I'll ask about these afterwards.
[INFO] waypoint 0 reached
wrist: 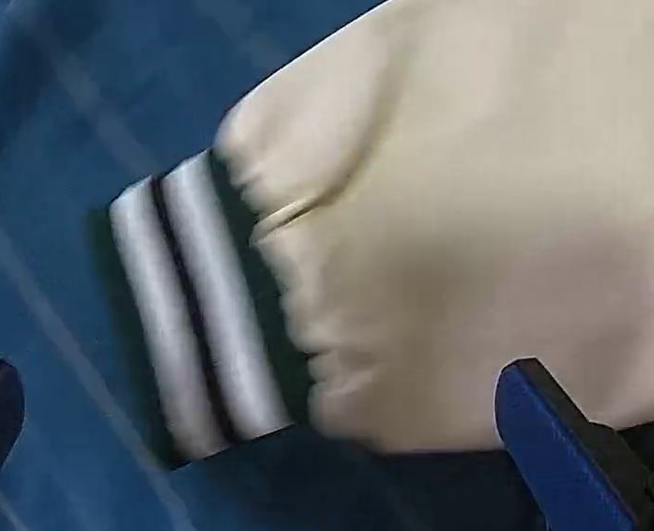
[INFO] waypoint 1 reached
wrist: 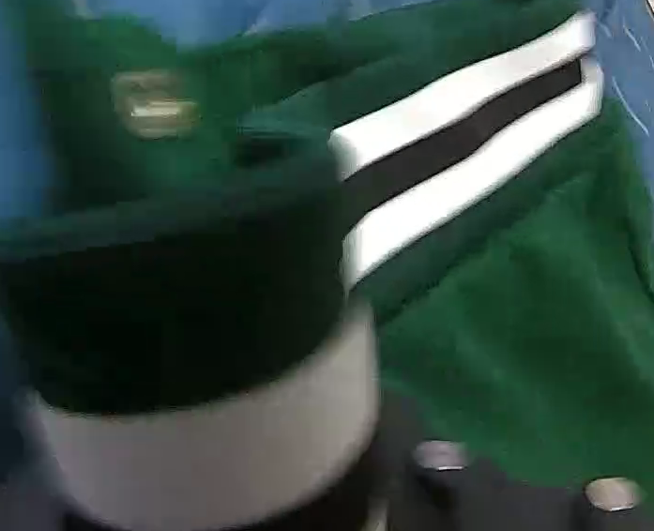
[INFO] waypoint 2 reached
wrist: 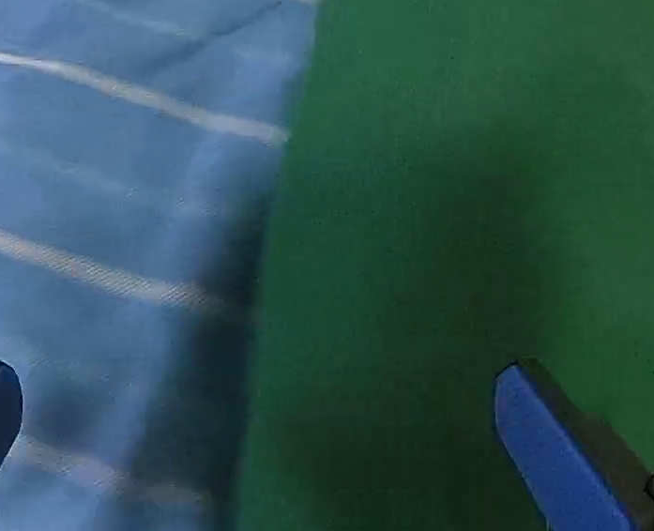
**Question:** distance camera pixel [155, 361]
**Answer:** 18.4 cm

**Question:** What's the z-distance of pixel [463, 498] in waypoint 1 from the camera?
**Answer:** 7.6 cm

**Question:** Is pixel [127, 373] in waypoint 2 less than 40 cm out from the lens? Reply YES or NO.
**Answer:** YES

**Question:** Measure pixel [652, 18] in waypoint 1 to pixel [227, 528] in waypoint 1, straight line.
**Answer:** 58.9 cm

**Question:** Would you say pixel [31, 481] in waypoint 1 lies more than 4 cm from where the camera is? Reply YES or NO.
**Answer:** YES

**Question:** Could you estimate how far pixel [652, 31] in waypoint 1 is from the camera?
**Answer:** 45.4 cm

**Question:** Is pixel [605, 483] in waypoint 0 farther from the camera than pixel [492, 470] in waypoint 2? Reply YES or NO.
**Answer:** NO

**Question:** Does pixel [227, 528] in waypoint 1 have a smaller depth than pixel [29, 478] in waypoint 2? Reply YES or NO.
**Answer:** YES

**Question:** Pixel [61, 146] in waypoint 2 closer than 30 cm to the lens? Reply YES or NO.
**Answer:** YES

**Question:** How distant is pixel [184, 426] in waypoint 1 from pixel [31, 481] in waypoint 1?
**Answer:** 3.6 cm

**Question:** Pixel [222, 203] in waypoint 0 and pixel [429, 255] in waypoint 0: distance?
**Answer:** 6.8 cm

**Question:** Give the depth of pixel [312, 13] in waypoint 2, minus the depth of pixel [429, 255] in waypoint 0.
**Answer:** 3.4 cm

